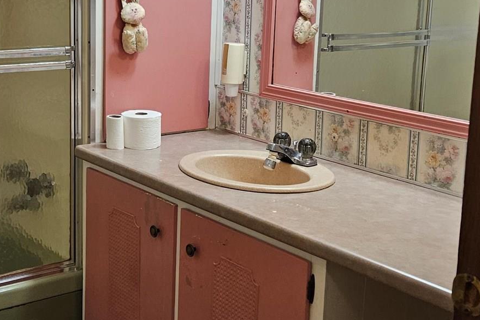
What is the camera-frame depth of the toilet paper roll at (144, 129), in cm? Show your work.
Edge pixels: (141, 109), (141, 149)
Real span across the view ≈ 12.8 cm
Apparent span = 149 - 109 = 40 px
Focal length ≈ 840 px
Distance from the camera = focal length · real span / apparent span = 840 · 12.8 / 40 = 268.8 cm
